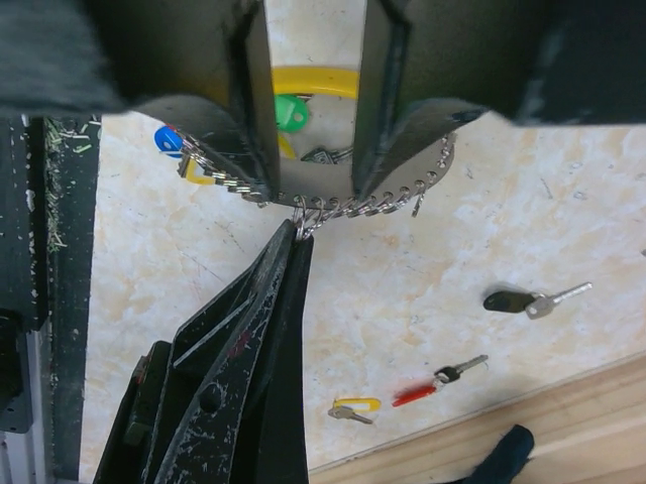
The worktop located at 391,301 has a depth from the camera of 0.327 m.
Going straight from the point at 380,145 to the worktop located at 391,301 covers 0.249 m.
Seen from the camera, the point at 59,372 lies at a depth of 0.415 m.
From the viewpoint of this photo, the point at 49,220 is 0.301 m away.
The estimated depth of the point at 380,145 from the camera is 0.093 m.
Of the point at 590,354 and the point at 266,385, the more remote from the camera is the point at 590,354.
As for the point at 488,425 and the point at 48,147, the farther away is the point at 488,425.
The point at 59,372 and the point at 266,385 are 0.388 m apart.
